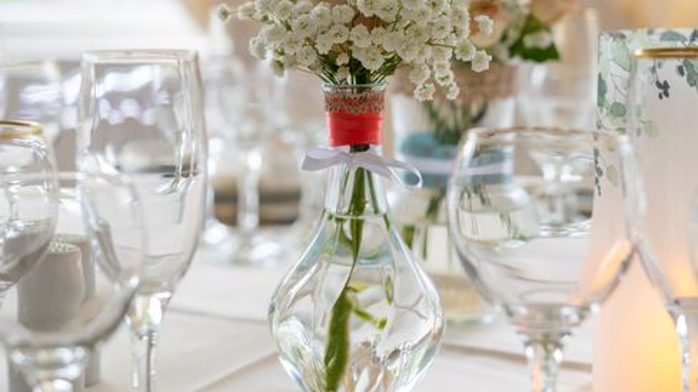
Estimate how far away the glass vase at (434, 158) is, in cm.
120.6
